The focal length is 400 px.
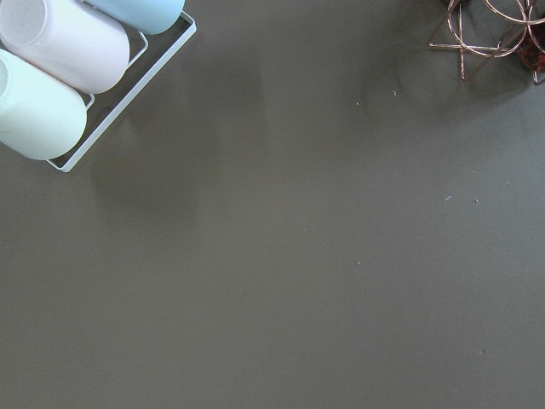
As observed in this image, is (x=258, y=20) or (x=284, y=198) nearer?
(x=284, y=198)

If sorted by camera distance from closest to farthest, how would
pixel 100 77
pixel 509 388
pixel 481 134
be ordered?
pixel 100 77 → pixel 509 388 → pixel 481 134

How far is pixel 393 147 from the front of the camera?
0.45 meters

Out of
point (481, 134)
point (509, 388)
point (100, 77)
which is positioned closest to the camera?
point (100, 77)

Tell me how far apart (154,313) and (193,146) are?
0.18 metres

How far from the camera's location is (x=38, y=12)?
0.976ft

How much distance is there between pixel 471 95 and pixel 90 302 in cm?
48.8

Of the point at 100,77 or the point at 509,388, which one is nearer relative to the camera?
the point at 100,77

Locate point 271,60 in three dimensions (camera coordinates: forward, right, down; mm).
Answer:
(464, -2, -171)

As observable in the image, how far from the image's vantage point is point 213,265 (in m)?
0.43

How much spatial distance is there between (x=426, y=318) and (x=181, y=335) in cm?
26.1

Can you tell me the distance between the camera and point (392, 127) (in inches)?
17.99

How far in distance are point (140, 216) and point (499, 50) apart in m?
0.44

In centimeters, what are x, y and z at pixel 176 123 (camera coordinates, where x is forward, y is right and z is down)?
(44.9, -10.9, -9.4)

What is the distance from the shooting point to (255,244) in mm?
432

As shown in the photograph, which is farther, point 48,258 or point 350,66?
point 350,66

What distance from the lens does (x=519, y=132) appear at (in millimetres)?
461

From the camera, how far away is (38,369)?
1.330 feet

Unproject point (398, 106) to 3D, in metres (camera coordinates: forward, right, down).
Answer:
(0.461, 0.146, -0.116)

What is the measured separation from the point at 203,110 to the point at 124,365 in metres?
0.29

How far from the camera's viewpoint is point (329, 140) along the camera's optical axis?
0.45 meters

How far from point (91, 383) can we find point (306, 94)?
0.39m

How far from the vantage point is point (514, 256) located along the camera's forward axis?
43.9 cm
